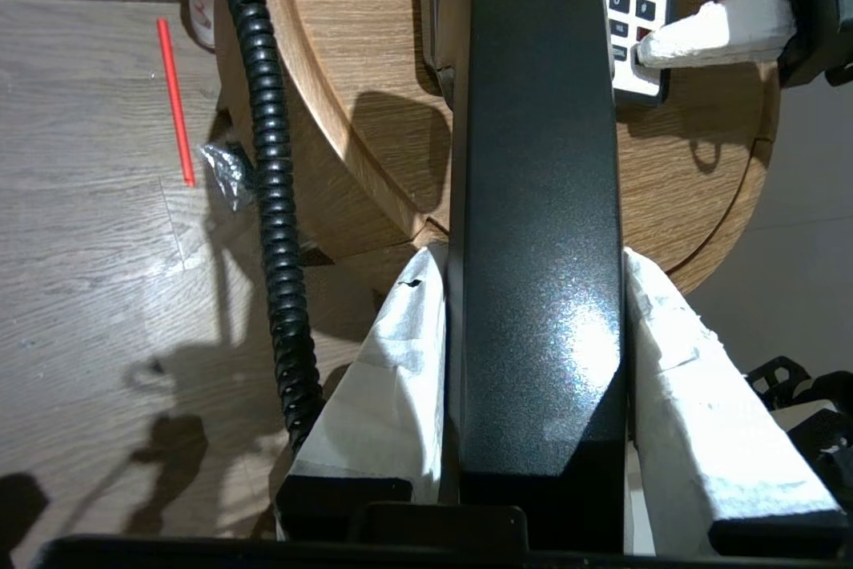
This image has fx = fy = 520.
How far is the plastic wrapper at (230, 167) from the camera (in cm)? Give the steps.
Real size: about 11.5 cm
Opposite edges: (218, 141), (249, 204)
Size in the image = sqrt((249 - 218)^2 + (204 - 141)^2) = 70 px
Distance = focal length * real size / size in the image = 520 * 11.5 / 70 = 85.4 cm
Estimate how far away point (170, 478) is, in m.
0.786
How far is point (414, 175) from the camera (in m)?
0.292
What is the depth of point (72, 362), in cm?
73.2
